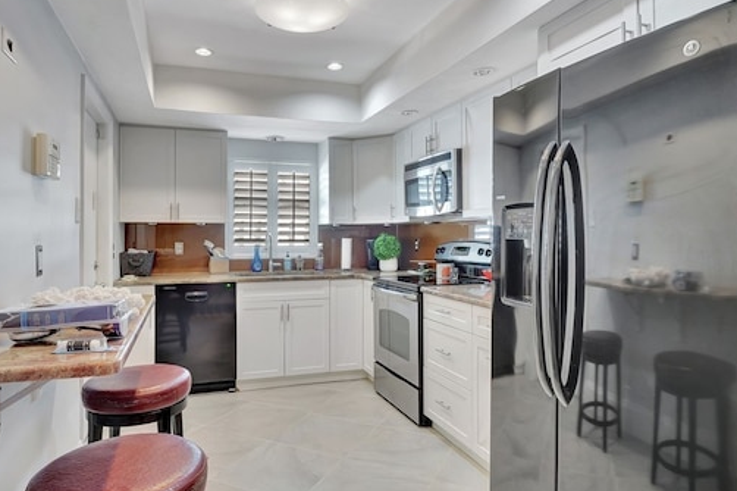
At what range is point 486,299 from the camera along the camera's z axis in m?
2.50

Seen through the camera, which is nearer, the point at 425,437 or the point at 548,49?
the point at 548,49

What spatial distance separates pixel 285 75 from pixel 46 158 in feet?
7.31

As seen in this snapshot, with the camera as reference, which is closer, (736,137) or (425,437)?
(736,137)

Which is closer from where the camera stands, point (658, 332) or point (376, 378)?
point (658, 332)

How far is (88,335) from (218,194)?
3.09 meters

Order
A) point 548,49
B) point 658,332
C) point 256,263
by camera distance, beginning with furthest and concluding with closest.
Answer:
1. point 256,263
2. point 548,49
3. point 658,332

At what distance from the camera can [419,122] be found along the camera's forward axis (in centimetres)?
376

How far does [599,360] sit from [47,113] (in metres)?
2.24

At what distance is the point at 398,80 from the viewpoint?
3.14 metres

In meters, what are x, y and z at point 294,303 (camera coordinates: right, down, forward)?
(-0.64, 0.50, 3.85)

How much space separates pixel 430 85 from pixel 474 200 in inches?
30.9

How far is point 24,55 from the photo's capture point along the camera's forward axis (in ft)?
5.04

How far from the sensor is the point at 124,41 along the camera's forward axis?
2.15 metres

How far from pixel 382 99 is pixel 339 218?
1.31 m

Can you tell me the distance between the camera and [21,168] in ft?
4.99

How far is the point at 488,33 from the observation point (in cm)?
225

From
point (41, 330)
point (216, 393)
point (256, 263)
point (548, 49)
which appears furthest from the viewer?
point (256, 263)

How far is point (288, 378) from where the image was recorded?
3868 mm

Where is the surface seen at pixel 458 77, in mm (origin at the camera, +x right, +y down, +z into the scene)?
(527, -994, 2736)

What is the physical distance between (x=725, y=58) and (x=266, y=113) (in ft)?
9.78

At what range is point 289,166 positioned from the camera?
15.1 feet

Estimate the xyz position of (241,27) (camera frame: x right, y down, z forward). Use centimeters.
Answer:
(-78, -134, 274)
